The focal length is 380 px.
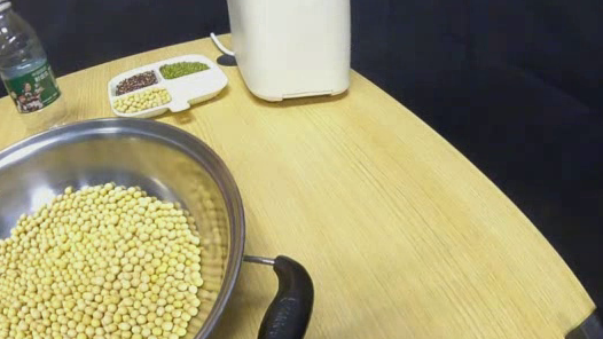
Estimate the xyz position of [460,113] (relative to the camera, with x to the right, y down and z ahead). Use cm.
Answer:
(37.3, -14.6, 78.4)

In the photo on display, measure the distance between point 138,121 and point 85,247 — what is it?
12.0 centimetres

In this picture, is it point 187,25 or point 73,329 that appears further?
point 187,25

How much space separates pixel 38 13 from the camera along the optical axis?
0.481 m

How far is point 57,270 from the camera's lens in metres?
0.205

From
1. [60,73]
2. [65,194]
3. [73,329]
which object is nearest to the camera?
[73,329]

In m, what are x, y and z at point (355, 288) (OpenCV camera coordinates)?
(0.040, 0.087, 0.231)

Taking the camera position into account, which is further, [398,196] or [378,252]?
[398,196]

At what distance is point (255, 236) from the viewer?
0.867 feet

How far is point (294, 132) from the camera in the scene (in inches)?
14.58

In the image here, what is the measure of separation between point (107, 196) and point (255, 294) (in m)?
0.148

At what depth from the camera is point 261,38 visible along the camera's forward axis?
1.158ft

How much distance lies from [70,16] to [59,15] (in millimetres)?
22

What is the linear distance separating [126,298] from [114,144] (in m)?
0.142

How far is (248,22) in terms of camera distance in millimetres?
349

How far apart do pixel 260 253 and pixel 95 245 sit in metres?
0.120

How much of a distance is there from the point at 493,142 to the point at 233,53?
1.950ft

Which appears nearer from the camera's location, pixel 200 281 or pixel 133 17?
pixel 200 281

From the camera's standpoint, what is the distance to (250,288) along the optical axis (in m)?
0.227

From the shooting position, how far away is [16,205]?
0.775ft

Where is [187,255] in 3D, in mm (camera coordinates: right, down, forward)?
(-73, 65, 226)

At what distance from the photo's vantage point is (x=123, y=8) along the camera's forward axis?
56.0cm

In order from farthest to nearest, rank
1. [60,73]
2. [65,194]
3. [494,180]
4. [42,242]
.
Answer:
[494,180]
[60,73]
[65,194]
[42,242]
